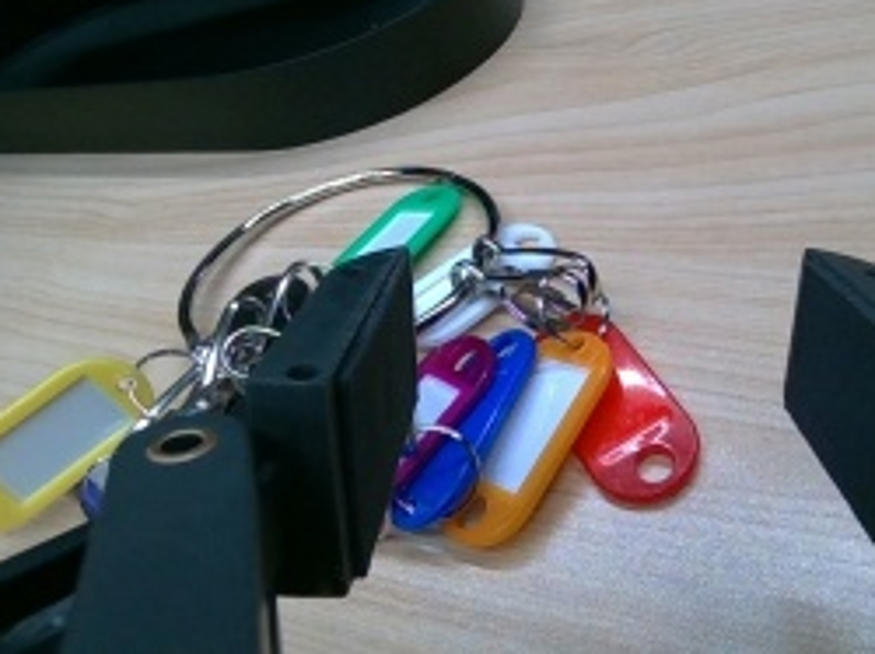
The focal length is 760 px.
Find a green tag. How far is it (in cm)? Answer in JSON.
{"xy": [421, 215], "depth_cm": 20.7}
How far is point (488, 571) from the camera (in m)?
0.135
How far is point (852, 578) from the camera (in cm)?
12.1
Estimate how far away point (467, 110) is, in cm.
25.2
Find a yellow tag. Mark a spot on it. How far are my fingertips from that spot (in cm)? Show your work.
Where the fingertips would meet: pixel (601, 323), depth ≈ 11.2 cm
Yellow tag: pixel (19, 463), depth ≈ 15.6 cm
Forward = object depth - fingertip depth = 15.6 - 11.2 = 4.4 cm
Right of the fingertips ≈ -11.6 cm
Down from the fingertips ≈ 3.1 cm
Total distance = √(forward² + right² + down²) = √(4.4² + (-11.6)² + 3.1²) = 12.8 cm
